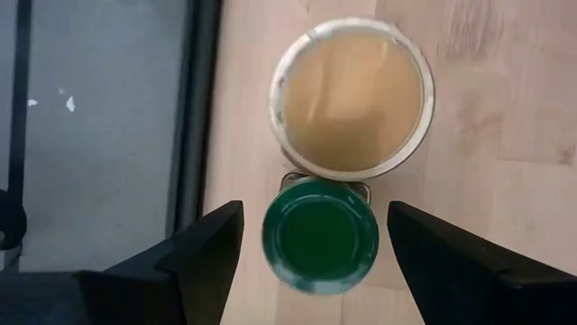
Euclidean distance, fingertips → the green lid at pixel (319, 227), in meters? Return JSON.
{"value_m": 0.004}
